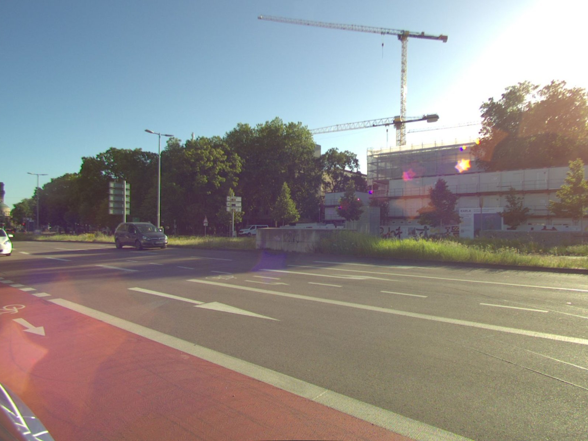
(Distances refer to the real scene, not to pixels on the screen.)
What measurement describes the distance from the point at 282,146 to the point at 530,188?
48470 mm

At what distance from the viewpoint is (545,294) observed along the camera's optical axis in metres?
7.16

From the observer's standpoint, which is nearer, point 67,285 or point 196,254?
point 67,285

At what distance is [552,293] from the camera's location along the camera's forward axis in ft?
23.2

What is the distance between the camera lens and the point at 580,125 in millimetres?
45031

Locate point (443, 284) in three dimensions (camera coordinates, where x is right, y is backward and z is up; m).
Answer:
(3.46, -8.45, -1.45)

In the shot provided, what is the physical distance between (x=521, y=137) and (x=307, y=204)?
4014 centimetres

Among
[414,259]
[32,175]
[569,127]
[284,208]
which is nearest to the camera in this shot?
[414,259]

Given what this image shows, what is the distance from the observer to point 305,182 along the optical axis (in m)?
79.5

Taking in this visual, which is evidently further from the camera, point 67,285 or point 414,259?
point 414,259

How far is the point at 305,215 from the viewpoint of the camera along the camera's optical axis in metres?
78.0

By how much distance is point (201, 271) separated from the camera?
1207 centimetres

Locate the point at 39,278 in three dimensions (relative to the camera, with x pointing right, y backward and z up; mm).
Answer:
(-7585, -11116, -1670)

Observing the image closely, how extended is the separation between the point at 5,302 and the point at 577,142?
62773mm

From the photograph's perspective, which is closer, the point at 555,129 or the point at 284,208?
the point at 284,208

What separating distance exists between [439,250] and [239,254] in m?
9.59

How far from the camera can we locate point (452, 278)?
9.58 m

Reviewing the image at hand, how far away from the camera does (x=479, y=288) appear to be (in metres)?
7.90

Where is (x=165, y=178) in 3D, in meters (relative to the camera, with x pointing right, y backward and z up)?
(-22.29, -63.88, 7.03)

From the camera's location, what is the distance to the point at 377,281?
910cm

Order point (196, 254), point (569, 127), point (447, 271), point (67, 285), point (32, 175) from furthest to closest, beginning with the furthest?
point (32, 175) → point (569, 127) → point (196, 254) → point (447, 271) → point (67, 285)

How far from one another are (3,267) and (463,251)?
1706 cm

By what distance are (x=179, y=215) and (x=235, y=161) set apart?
14.0m
